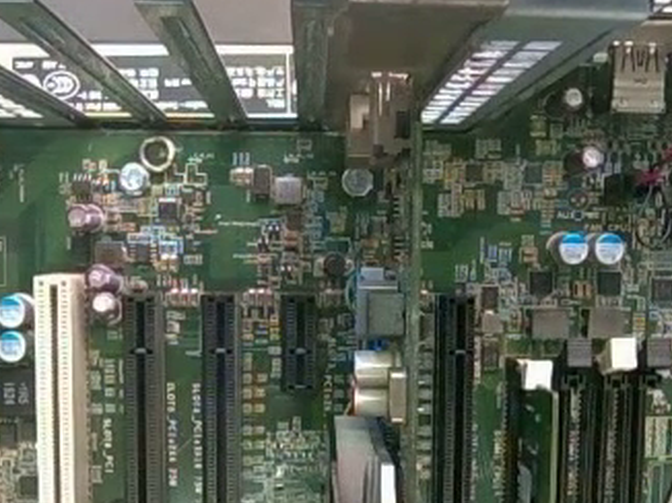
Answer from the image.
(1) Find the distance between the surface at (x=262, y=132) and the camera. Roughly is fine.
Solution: About 0.22 metres
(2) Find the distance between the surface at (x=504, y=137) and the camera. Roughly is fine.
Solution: About 0.22 metres
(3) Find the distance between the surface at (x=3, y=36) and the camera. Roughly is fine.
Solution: About 0.13 metres
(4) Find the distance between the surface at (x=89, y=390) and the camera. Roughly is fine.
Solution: About 0.21 metres
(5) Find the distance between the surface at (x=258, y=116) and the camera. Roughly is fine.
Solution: About 0.21 metres
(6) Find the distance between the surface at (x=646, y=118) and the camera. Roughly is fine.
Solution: About 0.22 metres
